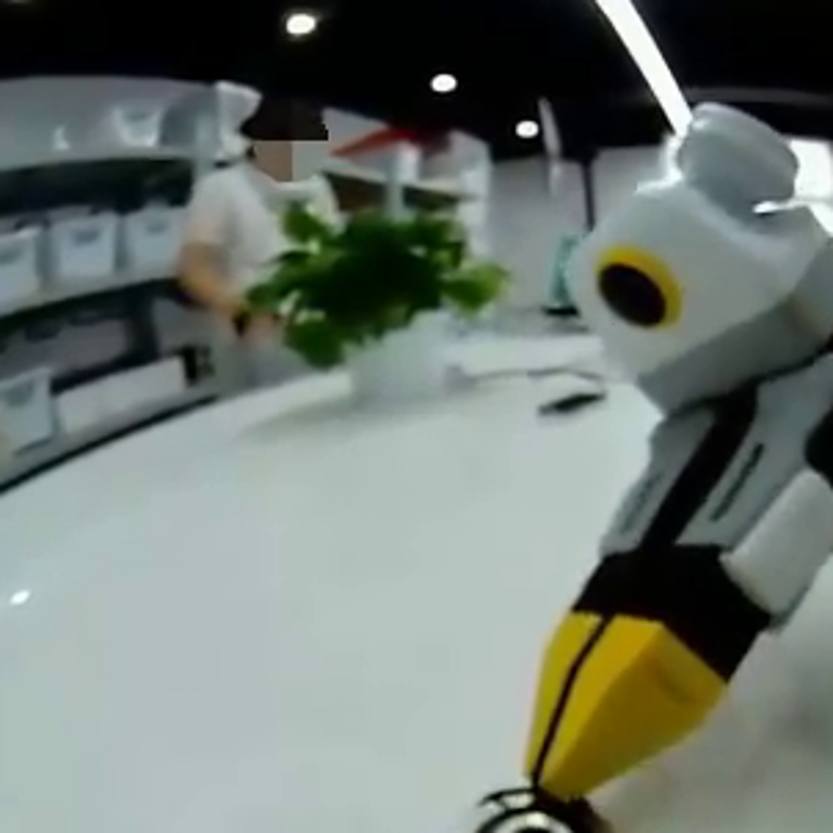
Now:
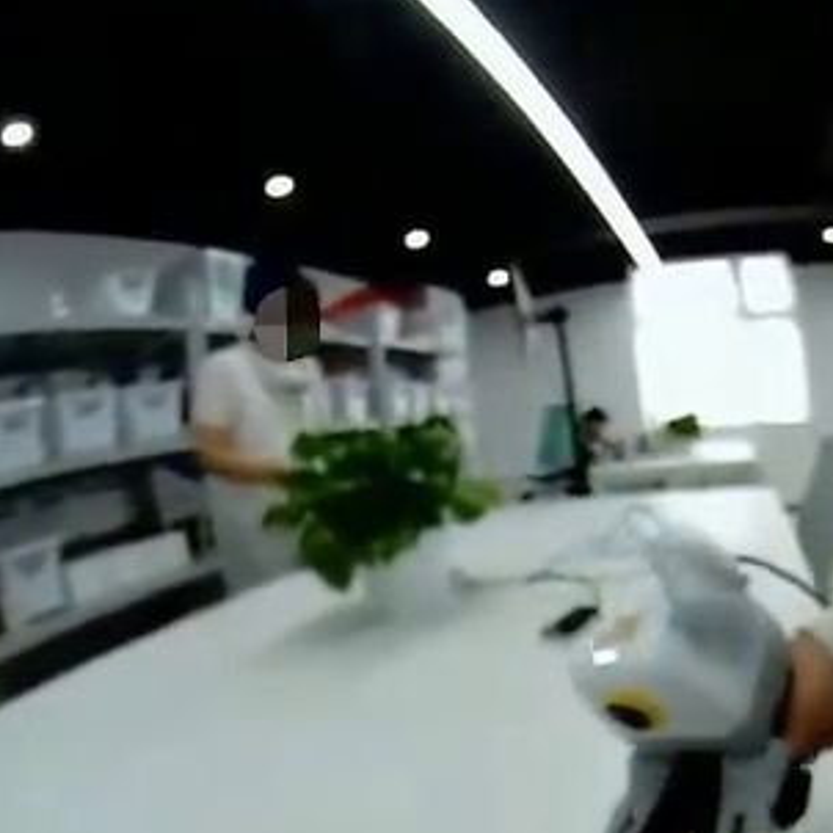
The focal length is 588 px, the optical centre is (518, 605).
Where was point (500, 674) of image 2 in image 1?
[489, 441]
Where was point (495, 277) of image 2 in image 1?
[524, 128]
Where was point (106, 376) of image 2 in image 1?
[107, 207]
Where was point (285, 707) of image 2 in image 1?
[249, 473]
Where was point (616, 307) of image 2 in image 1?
[648, 168]
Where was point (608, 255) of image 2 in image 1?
[644, 118]
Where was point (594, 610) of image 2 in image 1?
[599, 396]
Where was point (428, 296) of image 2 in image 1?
[452, 141]
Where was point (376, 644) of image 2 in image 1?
[359, 423]
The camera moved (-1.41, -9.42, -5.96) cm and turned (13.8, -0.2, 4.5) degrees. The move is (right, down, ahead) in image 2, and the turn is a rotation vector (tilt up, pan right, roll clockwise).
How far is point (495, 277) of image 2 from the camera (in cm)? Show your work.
Match in image 1: (524, 128)
Lens distortion: too large to triangulate
Estimated depth ~ 478.1 cm
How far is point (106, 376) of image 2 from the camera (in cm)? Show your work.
Match in image 1: (107, 207)
Lens distortion: too large to triangulate
Estimated depth ~ 203.6 cm
